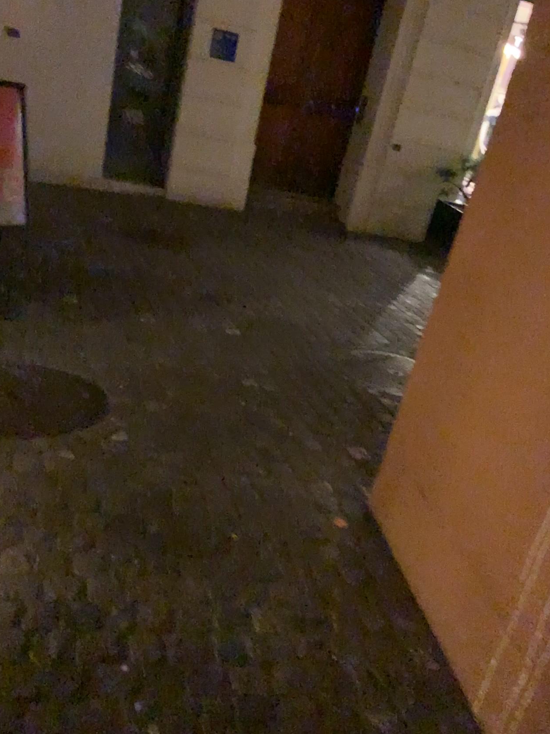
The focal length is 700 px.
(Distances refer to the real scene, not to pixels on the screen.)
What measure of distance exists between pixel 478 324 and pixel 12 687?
1.50m

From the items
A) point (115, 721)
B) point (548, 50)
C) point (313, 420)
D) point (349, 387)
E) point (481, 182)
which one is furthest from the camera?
point (349, 387)

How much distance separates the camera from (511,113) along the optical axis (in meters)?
1.99

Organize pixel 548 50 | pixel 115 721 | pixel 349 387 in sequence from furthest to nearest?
pixel 349 387
pixel 548 50
pixel 115 721

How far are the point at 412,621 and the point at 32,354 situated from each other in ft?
6.89

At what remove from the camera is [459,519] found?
198 cm

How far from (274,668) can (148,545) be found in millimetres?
546

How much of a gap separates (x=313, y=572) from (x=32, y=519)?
34.1 inches

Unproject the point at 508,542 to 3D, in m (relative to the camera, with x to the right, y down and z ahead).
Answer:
(0.57, 0.43, 1.74)

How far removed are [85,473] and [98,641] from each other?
0.76m

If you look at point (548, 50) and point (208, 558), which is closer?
point (548, 50)

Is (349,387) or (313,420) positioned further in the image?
(349,387)

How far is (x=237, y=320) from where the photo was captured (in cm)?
437

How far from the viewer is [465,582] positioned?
1894mm

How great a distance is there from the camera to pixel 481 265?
2.02m

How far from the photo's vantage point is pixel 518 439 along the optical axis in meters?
1.75

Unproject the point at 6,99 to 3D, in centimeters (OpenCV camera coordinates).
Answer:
(-132, -131, 343)

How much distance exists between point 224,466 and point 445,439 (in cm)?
90

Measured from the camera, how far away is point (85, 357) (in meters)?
3.35

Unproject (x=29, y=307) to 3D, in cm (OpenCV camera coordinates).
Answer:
(-135, -32, 385)

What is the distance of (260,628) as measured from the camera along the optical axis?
6.28 feet

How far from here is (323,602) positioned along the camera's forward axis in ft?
6.78
